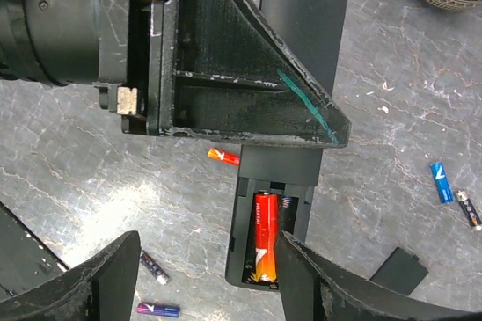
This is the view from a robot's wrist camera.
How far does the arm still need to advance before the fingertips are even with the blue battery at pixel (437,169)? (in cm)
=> 15.6cm.
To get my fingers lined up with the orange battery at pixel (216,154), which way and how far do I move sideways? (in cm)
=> Right: 1.1cm.
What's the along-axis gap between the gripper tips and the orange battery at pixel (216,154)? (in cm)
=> 17.8cm.
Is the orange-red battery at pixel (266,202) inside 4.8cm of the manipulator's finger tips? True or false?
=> True.
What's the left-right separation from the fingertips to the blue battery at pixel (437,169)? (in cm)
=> Right: 23.4cm.
